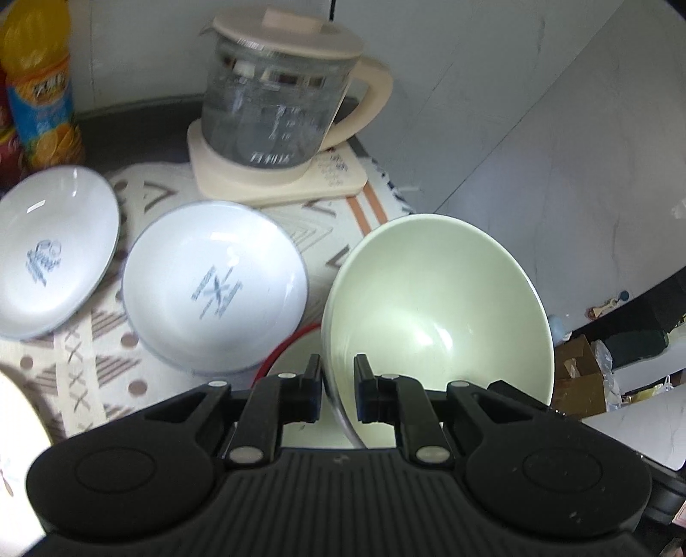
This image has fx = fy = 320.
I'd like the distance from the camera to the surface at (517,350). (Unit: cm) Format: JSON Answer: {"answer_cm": 18.1}
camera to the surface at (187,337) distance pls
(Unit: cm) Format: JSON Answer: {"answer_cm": 25.9}
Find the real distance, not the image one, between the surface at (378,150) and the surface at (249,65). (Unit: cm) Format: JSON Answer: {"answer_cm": 47.5}
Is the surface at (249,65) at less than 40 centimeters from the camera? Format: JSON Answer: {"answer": true}
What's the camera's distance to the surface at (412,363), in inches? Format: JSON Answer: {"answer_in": 7.9}
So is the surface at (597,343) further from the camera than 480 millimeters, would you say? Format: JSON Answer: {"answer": true}
